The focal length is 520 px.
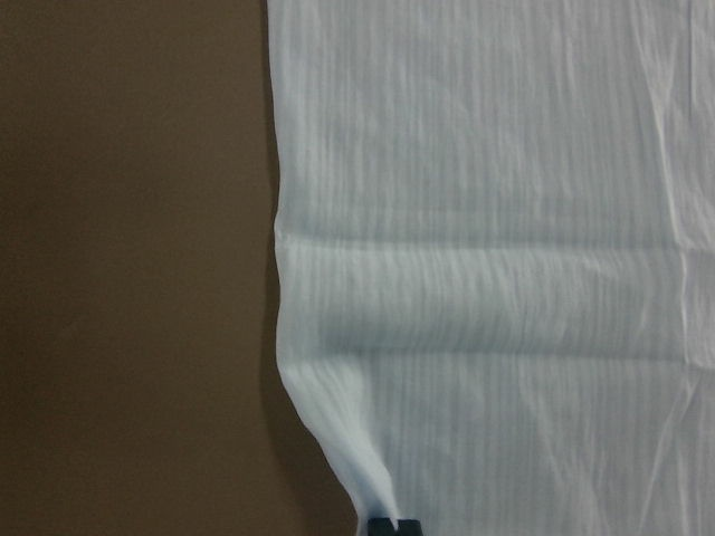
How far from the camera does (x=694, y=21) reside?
217mm

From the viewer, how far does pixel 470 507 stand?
0.586 ft

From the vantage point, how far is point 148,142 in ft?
0.61

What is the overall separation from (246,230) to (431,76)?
0.305 feet

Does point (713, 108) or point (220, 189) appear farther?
point (713, 108)

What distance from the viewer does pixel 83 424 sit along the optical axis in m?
0.17

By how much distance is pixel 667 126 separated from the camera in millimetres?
209

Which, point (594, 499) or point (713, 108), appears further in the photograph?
point (713, 108)

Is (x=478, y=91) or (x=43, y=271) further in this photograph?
(x=478, y=91)

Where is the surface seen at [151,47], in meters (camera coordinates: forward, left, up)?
(0.192, 0.076, 0.083)

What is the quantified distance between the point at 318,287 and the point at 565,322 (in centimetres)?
9.2

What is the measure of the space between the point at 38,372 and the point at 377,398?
11.3 cm

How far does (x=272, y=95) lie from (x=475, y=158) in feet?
0.26

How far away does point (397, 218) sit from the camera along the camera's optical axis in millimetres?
191

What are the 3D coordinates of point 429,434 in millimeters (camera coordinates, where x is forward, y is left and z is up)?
(181, -25, -57)

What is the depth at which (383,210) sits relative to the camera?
0.19m

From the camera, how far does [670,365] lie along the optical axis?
7.63 inches

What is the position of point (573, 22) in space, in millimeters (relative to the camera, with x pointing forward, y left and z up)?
(211, -88, 101)

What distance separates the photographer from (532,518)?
0.591 feet

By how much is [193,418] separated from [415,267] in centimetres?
9.2
